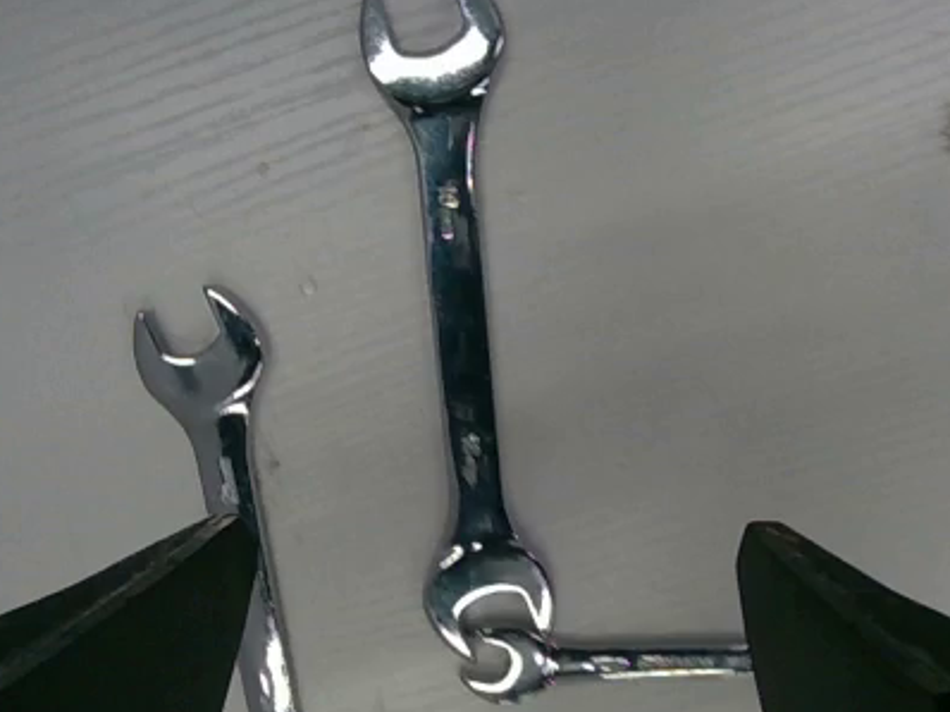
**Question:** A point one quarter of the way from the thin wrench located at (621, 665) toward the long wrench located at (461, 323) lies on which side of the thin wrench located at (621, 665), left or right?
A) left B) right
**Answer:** A

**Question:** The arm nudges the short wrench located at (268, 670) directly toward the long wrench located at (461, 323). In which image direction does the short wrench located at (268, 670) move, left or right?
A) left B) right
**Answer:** B

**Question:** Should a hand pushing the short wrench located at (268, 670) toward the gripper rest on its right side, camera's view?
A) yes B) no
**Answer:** B

